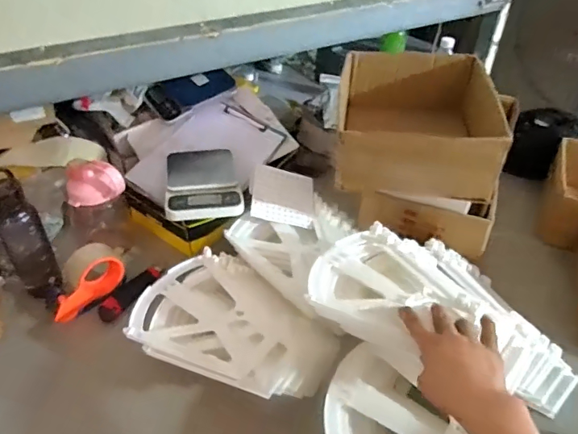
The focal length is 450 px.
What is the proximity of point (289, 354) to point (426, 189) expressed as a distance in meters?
0.347

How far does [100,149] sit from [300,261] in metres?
0.562

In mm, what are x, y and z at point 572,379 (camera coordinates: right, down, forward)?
(422, 242, 696)

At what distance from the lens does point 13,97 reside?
0.903m

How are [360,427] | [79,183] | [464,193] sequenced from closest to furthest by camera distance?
[360,427] < [464,193] < [79,183]

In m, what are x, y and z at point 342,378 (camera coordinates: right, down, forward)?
(0.072, 0.220, 0.621)

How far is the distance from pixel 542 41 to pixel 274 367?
70.64 inches

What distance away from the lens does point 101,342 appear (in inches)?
28.73

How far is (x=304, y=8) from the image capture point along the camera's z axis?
1.038 meters

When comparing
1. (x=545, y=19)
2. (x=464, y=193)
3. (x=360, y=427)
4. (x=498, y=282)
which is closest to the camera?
(x=360, y=427)

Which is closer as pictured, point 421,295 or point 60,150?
point 421,295

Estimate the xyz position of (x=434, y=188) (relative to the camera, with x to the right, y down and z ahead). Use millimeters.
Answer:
(237, -47, 750)

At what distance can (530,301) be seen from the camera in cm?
85.7

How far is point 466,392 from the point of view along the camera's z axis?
455mm

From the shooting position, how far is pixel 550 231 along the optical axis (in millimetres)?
905

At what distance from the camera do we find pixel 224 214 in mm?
836

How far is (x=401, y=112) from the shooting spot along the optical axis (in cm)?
98.0

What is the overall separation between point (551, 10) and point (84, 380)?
1.980 meters

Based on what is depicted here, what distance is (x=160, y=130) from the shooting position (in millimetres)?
997

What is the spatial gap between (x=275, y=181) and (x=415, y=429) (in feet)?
1.677

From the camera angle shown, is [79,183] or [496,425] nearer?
[496,425]

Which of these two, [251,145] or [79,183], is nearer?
[79,183]

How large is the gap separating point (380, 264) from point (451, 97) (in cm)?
42.6
